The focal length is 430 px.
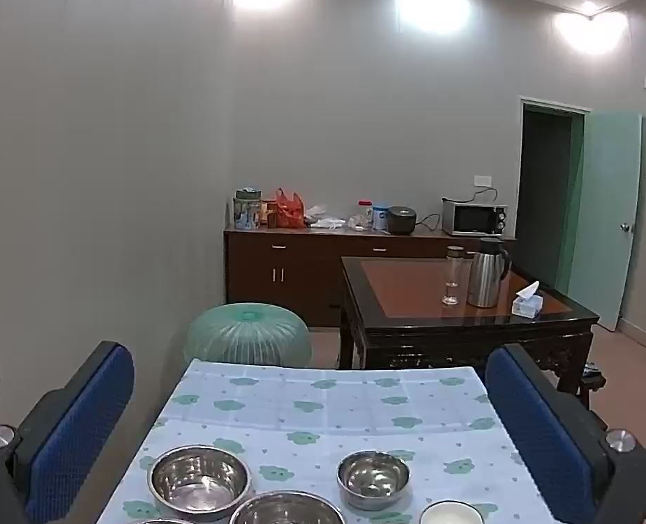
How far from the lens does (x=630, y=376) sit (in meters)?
2.44

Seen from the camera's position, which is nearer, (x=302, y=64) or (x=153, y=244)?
(x=153, y=244)

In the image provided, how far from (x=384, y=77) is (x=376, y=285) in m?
2.26

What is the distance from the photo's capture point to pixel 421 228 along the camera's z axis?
3.53 m

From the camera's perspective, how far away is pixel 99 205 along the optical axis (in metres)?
1.10

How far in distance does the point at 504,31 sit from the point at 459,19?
18.31 inches

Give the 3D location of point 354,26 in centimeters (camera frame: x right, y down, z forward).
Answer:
(28.8, -199.7, 325.5)

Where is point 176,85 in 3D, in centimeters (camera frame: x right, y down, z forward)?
(-65.7, -78.3, 171.8)

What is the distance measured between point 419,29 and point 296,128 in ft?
4.69

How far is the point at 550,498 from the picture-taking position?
7.8 centimetres

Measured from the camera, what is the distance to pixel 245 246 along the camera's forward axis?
3.19m

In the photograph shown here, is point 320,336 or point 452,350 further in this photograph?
point 320,336

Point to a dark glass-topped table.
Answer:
(464, 308)

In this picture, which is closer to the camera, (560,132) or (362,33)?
(362,33)

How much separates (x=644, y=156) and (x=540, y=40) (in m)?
1.50

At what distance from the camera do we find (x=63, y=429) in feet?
0.25

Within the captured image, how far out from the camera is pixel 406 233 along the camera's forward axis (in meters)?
3.35

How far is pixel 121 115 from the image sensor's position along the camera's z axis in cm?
118.7
